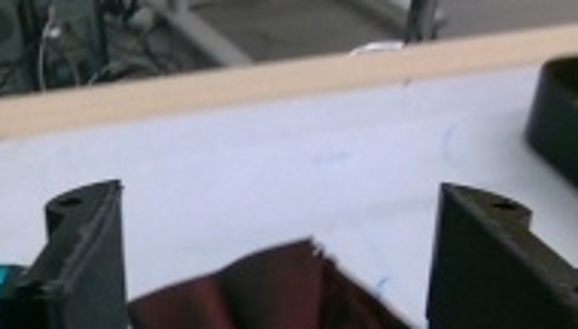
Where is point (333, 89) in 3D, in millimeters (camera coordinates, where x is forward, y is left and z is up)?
(347, -21, 38)

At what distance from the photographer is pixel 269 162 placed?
260mm

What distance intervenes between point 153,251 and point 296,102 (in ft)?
0.365

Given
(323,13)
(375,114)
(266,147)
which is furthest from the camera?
(323,13)

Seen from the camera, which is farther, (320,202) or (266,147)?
(266,147)

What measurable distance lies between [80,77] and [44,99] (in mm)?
1301

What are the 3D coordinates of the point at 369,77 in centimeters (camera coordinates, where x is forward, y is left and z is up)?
(35.8, -4.1, 4.5)

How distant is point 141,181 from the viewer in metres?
0.247

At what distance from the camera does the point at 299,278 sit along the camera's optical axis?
18.3 cm

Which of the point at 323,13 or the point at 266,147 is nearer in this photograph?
the point at 266,147

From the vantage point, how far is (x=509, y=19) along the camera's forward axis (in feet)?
6.755

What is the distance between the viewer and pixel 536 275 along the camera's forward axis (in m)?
0.079

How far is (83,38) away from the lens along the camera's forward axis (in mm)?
1519

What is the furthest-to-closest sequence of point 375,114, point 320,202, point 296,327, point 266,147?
1. point 375,114
2. point 266,147
3. point 320,202
4. point 296,327

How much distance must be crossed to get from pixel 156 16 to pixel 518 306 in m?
1.841

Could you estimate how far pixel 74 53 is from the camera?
152.5 cm

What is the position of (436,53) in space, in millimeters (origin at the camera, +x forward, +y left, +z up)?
(384, -81, 61)

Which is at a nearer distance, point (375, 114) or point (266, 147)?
point (266, 147)

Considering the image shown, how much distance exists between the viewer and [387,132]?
0.282 m

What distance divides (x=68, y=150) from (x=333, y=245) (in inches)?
4.53

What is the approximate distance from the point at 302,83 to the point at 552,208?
0.149 metres

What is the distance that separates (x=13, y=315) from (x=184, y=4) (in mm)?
1783

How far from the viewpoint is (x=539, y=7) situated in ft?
7.004
